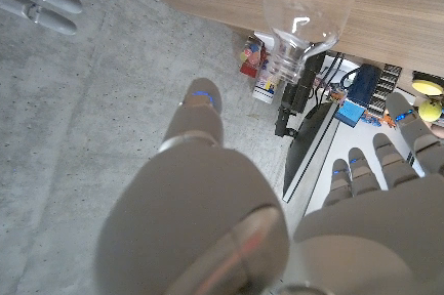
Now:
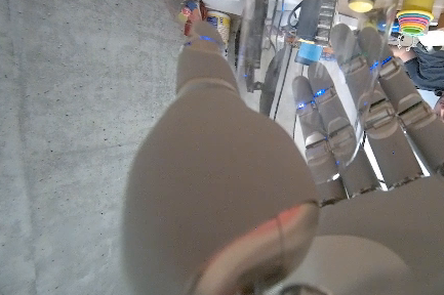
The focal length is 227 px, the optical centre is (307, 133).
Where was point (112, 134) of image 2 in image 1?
[146, 146]
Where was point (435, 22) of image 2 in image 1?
out of view
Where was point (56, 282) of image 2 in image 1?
[39, 285]
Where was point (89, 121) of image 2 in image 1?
[131, 129]
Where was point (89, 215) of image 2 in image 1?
[97, 221]
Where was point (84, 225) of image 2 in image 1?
[88, 231]
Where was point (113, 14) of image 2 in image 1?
[184, 41]
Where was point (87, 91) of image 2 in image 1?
[139, 102]
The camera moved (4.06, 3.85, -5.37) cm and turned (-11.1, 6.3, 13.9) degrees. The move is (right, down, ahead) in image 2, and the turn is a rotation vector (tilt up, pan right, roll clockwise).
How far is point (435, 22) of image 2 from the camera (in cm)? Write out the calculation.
Same point in image 1: out of view, so can't triangulate
Depth ≈ 68.2 cm
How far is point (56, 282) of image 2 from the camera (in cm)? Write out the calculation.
Same point in image 1: (39, 285)
Lens distortion: small, but non-square pixels can throw off triangulation
Depth ≈ 77.0 cm
